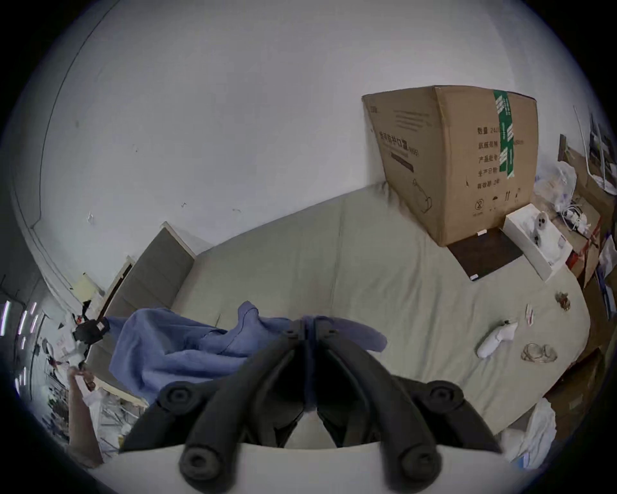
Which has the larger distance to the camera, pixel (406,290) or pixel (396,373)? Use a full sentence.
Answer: Given pixel (406,290) and pixel (396,373), the farther one from the lens is pixel (406,290).
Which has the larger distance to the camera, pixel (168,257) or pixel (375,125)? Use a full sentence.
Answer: Given pixel (168,257) and pixel (375,125), the farther one from the lens is pixel (168,257).
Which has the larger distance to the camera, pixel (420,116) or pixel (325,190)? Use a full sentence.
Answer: Given pixel (420,116) and pixel (325,190), the farther one from the lens is pixel (325,190).
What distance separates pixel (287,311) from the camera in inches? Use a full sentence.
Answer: From the viewpoint of this photo, pixel (287,311) is 23.3 inches away.
